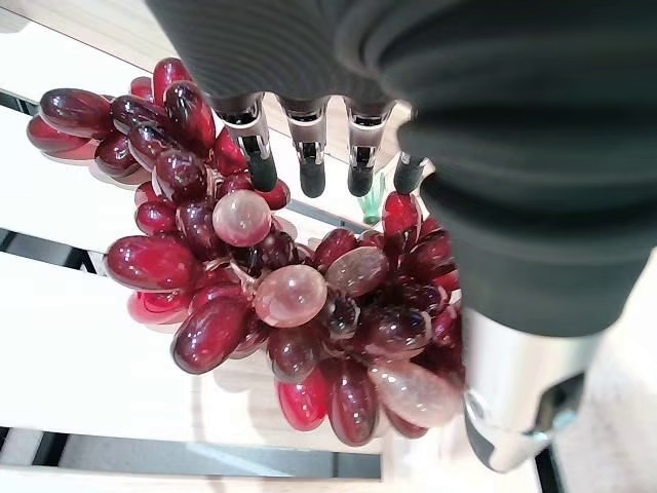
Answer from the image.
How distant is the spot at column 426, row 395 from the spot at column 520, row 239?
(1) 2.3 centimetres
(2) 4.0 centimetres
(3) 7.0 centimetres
(3)
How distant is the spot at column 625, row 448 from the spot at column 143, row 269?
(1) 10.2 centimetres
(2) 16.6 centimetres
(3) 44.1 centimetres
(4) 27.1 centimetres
(2)
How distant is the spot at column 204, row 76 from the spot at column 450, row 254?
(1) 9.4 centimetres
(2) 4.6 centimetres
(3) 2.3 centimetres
(1)
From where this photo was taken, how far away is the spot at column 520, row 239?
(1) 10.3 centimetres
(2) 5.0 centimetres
(2)
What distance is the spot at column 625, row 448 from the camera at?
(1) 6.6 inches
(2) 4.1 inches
(2)
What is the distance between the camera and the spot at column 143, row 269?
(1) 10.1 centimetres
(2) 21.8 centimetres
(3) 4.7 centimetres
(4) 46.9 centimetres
(1)
